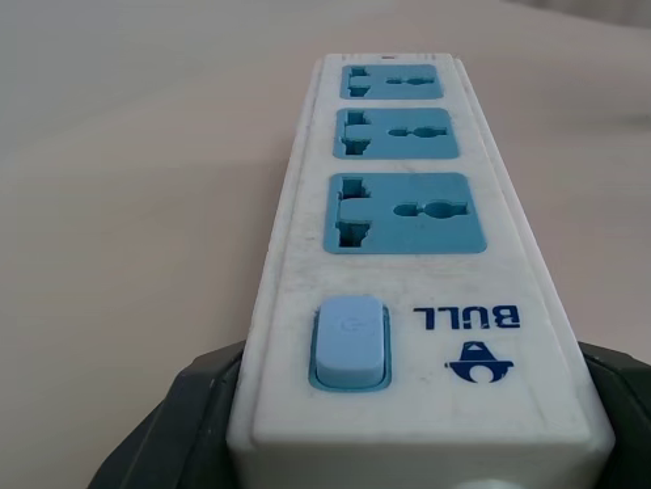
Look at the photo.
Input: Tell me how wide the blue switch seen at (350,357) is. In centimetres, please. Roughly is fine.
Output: 1cm
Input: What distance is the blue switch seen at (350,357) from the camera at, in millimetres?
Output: 79mm
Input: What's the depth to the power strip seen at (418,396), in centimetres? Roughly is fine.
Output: 8cm
